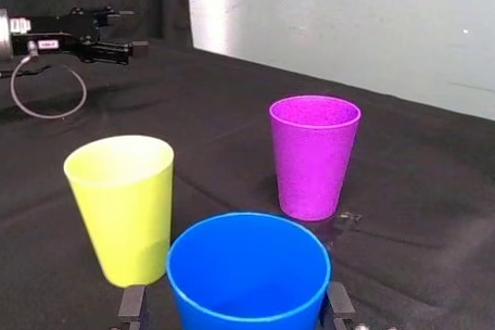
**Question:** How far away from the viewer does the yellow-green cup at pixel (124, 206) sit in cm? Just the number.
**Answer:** 22.8

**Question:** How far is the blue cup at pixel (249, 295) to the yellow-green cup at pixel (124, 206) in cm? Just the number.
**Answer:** 8.0

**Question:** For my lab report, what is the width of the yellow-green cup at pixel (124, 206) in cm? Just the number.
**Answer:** 5.3

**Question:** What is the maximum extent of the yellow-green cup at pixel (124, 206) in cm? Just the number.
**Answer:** 9.5

